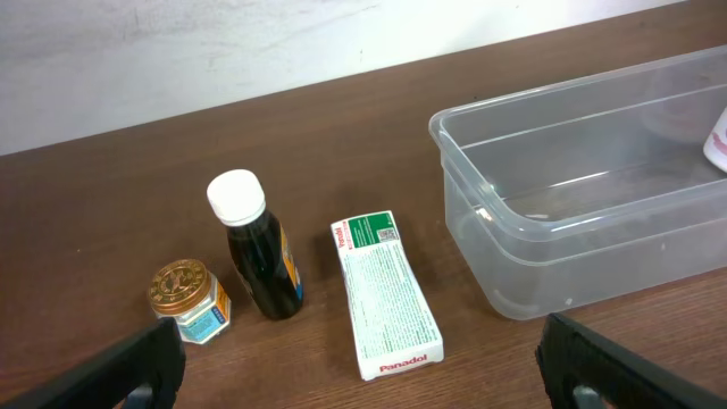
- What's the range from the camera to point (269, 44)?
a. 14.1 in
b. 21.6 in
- b
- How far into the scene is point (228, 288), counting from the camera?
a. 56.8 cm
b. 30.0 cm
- b
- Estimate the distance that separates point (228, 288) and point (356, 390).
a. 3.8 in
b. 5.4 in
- b
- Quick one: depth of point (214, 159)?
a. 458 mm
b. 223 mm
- a
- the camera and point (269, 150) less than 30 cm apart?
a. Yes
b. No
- b
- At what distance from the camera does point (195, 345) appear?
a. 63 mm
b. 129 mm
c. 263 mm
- c
